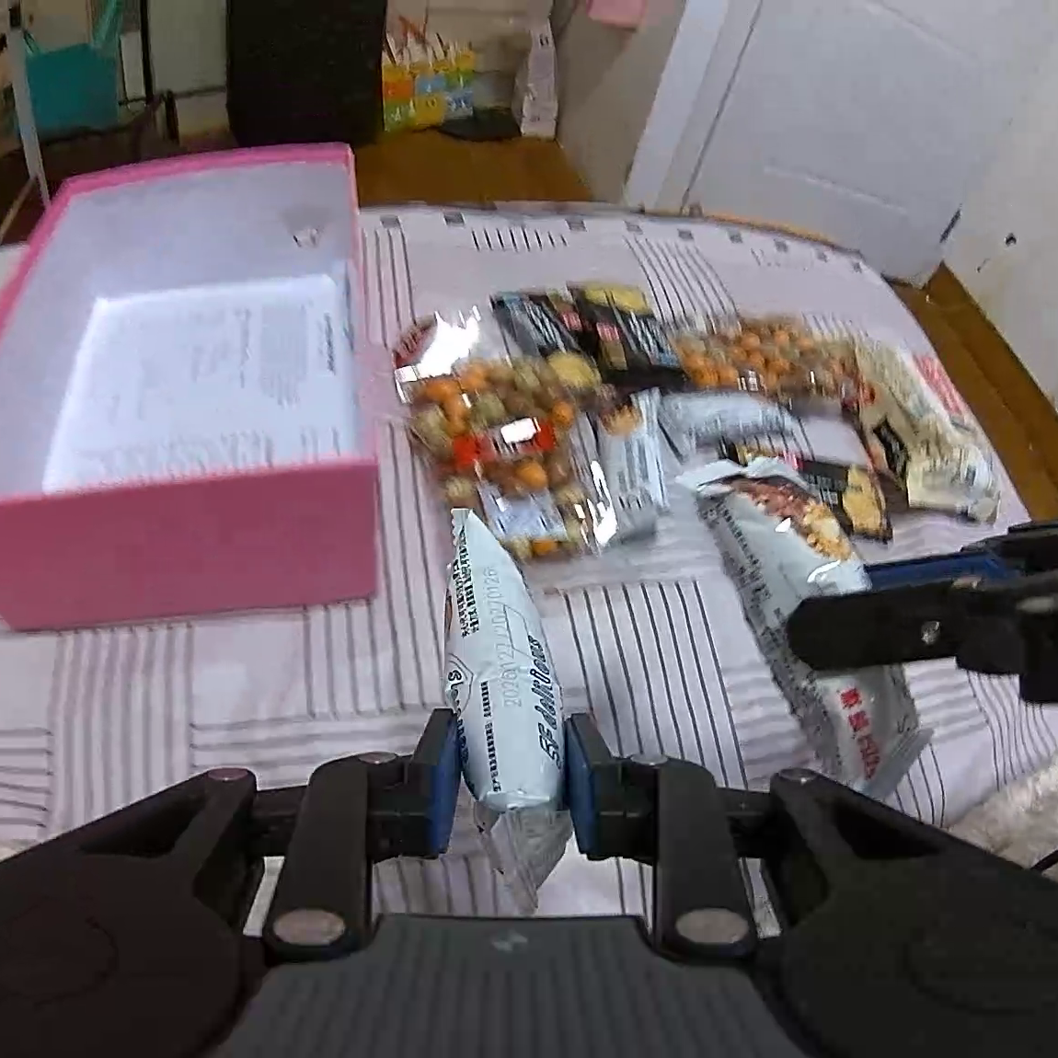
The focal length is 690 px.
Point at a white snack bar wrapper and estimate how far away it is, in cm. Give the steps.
Position in the image: (498, 681)
Edge pixels: (458, 719), (561, 695)
Size in pixels = √((561 - 458)² + (719 - 695)²) = 106 px
True size ≈ 2.3 cm
Depth = focal length × true size / size in pixels = 690 × 2.3 / 106 = 15.0 cm
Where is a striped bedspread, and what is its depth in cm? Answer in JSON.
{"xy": [37, 698], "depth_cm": 28.3}
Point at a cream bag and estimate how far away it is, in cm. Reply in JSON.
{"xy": [921, 431], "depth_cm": 41.8}
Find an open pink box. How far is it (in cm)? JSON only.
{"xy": [176, 551], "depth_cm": 27.1}
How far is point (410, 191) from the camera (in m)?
1.34
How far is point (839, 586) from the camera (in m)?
0.16
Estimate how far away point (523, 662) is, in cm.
15.0
